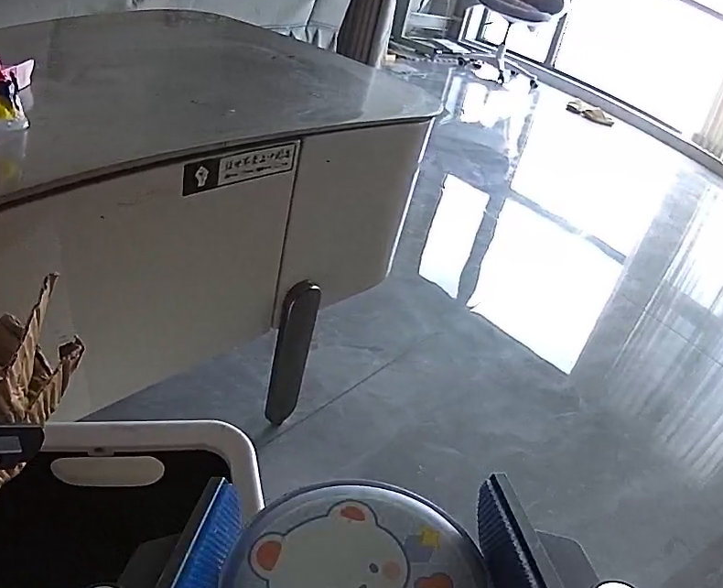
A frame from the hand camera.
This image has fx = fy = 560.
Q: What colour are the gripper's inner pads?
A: Blue
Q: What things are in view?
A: Table, white-rimmed bin, torn cardboard, round bear-patterned object, swivel chair, slippers, curtains, gripper jaws
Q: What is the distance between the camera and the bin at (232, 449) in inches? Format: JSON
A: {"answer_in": 13.6}
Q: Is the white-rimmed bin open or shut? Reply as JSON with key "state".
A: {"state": "open"}
